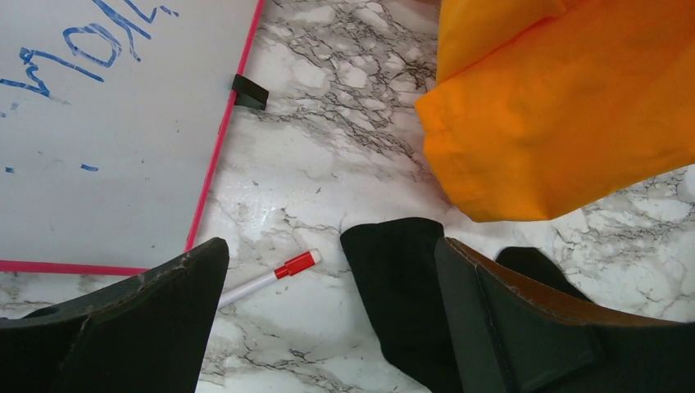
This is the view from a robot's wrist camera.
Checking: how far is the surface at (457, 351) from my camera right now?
roughly 123 millimetres
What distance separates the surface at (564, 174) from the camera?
roughly 232 millimetres
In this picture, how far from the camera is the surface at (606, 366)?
roughly 55 millimetres
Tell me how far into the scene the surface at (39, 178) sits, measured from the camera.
roughly 190 millimetres
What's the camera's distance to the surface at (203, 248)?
roughly 125 millimetres
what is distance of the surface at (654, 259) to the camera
roughly 378 millimetres
